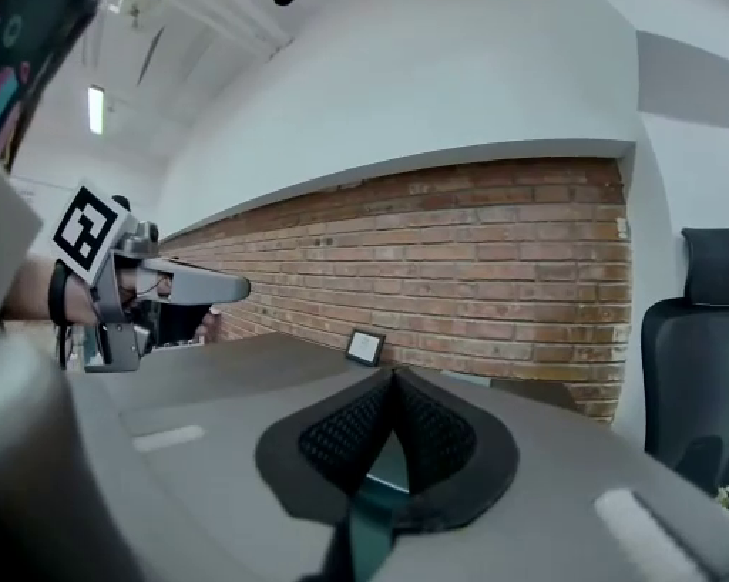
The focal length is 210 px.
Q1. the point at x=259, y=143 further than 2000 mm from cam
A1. no

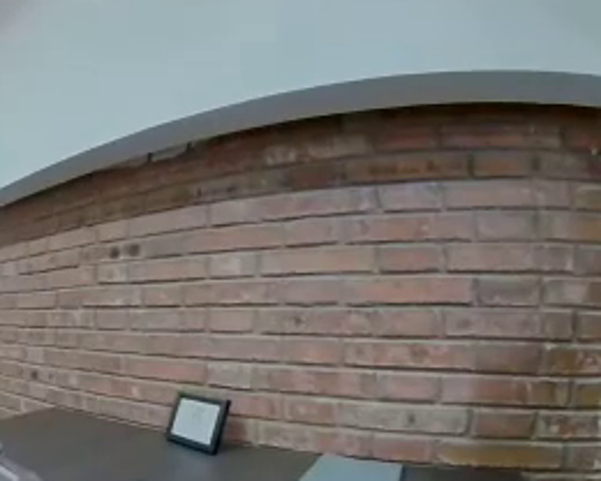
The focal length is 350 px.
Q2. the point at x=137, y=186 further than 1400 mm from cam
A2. no

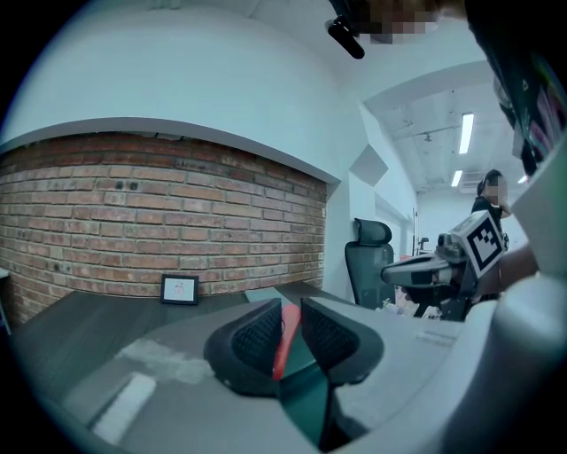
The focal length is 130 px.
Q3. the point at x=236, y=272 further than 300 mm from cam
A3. yes

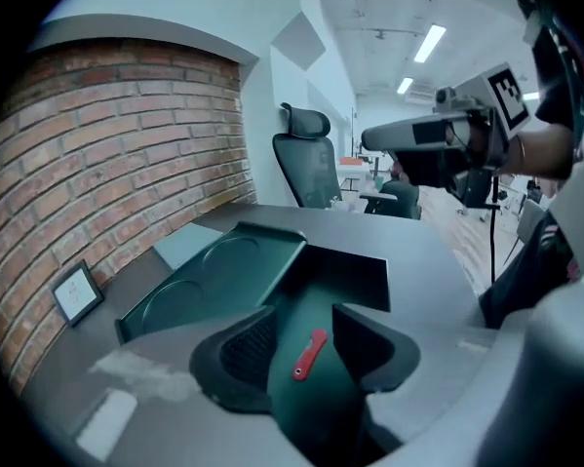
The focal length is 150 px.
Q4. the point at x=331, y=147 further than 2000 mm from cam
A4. no

